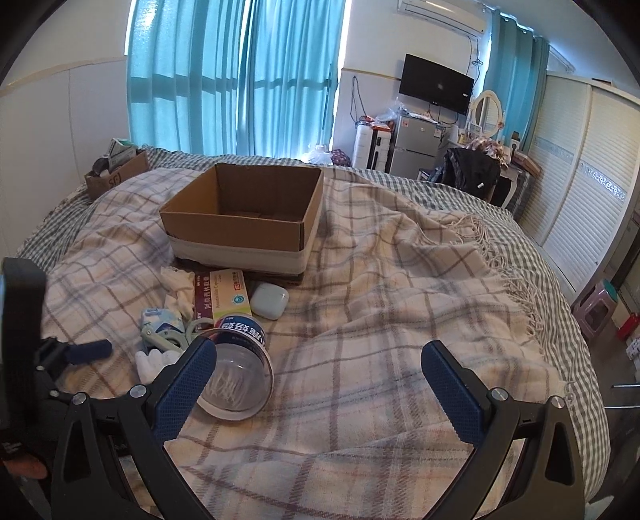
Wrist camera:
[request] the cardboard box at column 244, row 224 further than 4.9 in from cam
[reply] Yes
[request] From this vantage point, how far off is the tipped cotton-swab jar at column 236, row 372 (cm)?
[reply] Around 19.2 cm
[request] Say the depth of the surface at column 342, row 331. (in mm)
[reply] Around 267 mm
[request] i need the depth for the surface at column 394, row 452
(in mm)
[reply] Around 114 mm
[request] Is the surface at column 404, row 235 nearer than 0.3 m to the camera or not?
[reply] No
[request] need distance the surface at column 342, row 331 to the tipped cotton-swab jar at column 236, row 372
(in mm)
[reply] Around 125 mm
